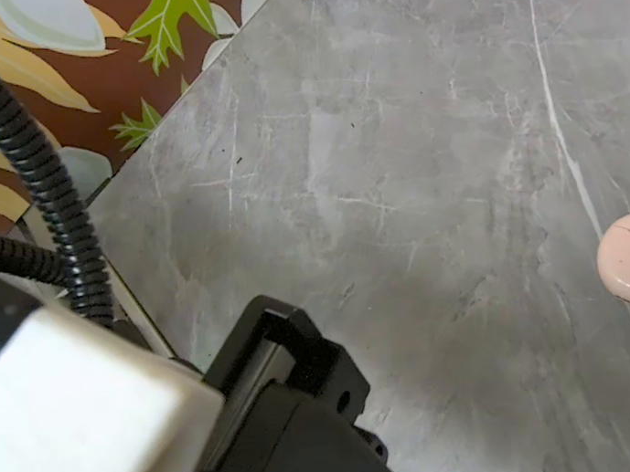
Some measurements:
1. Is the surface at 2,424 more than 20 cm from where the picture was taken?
no
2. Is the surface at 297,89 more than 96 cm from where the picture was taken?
no
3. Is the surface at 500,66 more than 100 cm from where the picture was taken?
no
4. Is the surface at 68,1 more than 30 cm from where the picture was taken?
yes
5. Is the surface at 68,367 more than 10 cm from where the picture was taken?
no
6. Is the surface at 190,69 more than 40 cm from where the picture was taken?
yes
